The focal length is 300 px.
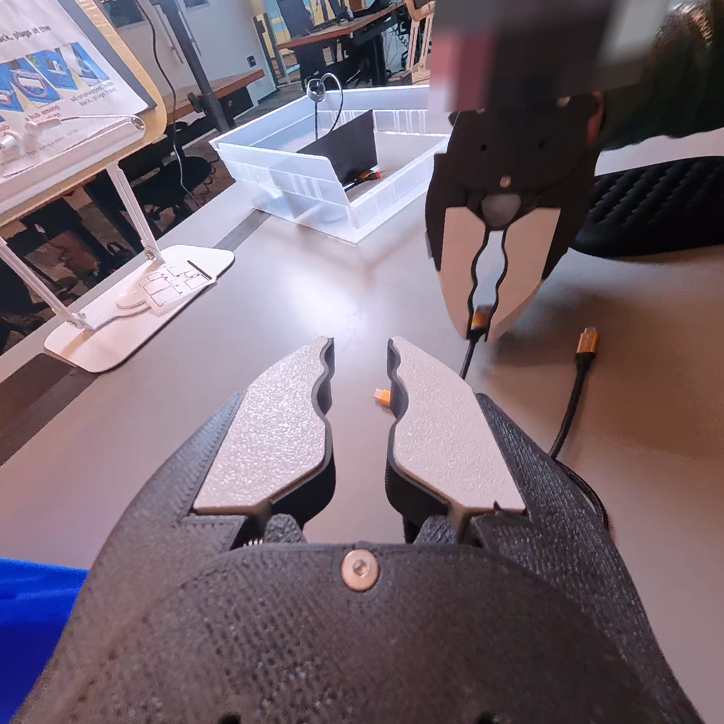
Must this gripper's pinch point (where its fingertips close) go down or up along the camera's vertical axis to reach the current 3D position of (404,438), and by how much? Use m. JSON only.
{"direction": "down", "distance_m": 0.029}

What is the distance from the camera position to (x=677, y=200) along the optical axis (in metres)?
0.275

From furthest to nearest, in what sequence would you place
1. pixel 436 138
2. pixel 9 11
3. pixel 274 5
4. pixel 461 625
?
pixel 274 5 > pixel 436 138 > pixel 9 11 > pixel 461 625

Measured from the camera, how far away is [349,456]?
0.696ft

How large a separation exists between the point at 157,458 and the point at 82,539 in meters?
0.066

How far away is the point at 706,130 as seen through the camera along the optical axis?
0.218m

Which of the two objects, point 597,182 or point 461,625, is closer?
point 461,625

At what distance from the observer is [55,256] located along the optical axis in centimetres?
135.0

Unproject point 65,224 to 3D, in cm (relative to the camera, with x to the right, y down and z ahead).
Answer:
(-120.8, -55.8, 123.6)

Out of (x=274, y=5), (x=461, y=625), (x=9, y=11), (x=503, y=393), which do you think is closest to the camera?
(x=461, y=625)

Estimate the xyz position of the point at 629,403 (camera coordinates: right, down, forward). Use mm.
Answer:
(171, 27, 194)

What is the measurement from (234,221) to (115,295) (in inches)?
8.26

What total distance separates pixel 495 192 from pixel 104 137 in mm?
367

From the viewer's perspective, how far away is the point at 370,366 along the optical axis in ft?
0.846

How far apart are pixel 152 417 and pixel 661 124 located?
0.456 meters

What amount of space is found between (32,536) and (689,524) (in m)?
0.416

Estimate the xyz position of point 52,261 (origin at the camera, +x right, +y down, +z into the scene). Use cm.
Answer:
(-227.0, -73.4, 222.6)

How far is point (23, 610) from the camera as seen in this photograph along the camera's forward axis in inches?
6.41

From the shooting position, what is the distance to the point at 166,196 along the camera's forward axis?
186.5cm

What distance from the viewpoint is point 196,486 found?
0.218 ft

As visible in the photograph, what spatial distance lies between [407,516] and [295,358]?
0.063 m

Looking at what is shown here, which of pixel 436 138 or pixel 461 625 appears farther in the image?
pixel 436 138

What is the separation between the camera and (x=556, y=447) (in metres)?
0.183

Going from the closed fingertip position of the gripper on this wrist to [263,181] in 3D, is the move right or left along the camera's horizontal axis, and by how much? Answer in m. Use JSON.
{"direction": "left", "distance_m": 0.137}

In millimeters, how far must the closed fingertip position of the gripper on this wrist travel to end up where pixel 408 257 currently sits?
232

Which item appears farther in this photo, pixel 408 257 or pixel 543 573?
pixel 408 257

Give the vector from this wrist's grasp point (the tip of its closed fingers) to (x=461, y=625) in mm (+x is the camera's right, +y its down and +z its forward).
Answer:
(15, 47, -100)
